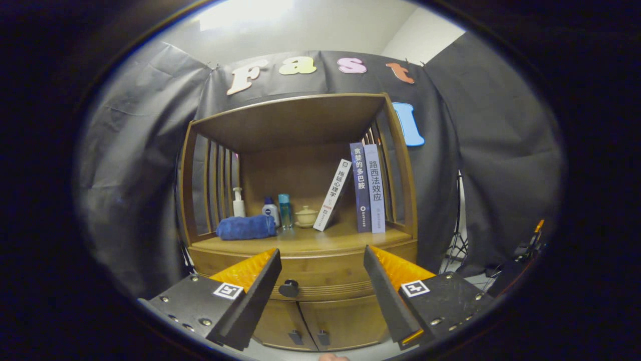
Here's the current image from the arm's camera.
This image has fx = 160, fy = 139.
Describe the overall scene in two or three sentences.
A wooden cabinet with an open shelf stands in front of black fabric hung on the walls, with colourful letters fixed to the fabric. The shelf holds various household items, and the two jaws of a gripper reach in from the bottom of the view.
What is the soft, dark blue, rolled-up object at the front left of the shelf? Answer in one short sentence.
It is a rolled-up towel.
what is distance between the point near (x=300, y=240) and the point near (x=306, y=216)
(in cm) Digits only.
18.2
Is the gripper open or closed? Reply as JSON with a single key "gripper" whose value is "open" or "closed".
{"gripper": "open"}
